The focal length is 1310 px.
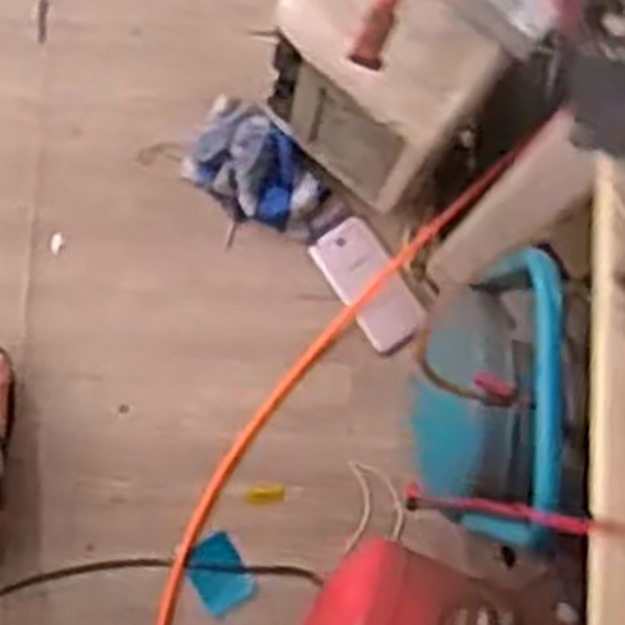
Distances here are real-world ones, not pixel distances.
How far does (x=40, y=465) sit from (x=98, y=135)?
0.365 metres

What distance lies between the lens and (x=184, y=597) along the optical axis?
55.38 inches

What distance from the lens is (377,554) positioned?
1.178m

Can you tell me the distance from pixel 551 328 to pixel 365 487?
52.8 cm

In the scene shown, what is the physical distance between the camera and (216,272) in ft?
4.742

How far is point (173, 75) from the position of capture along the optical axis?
145.1 cm

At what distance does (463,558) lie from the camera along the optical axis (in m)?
1.439

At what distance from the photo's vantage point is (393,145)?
124.7cm

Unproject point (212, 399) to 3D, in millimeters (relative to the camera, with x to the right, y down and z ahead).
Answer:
(-109, 95, 1436)

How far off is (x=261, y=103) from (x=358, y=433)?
0.377 meters

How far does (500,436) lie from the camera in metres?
1.154

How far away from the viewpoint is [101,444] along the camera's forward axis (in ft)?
4.692

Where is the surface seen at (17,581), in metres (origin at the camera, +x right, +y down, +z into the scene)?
(-0.312, 0.285, 1.407)

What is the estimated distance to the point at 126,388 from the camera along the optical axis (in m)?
1.435

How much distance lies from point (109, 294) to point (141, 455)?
0.588 ft

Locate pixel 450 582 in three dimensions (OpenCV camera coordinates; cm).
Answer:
(12.5, 24.5, 118.4)

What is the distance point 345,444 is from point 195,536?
188 millimetres

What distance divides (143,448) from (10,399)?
15.1cm
